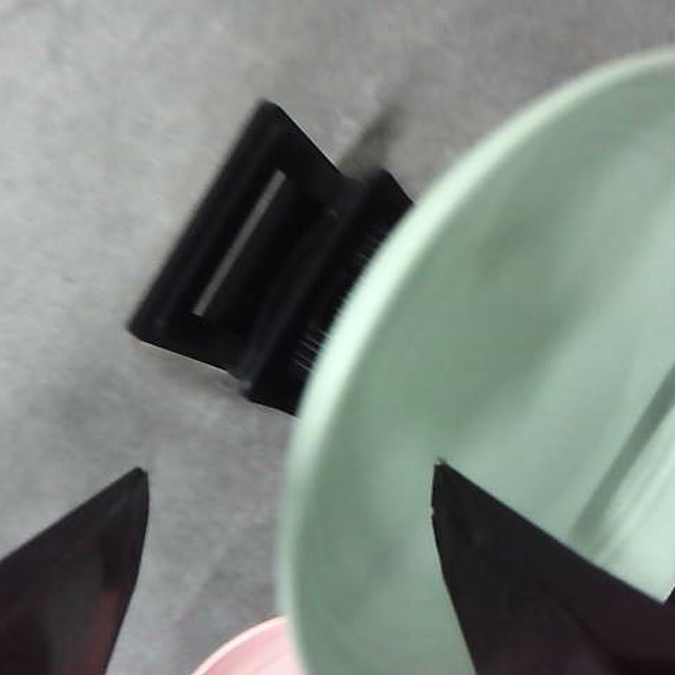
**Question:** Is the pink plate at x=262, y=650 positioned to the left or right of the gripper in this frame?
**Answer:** left

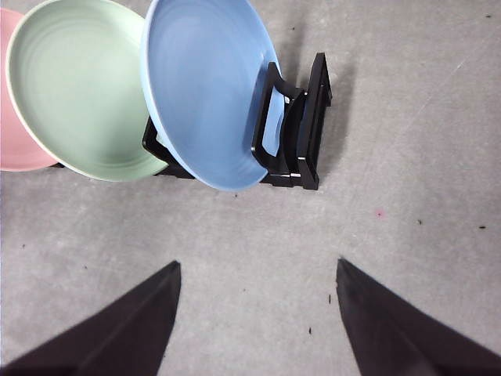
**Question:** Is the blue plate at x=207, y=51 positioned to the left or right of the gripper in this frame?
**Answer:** left

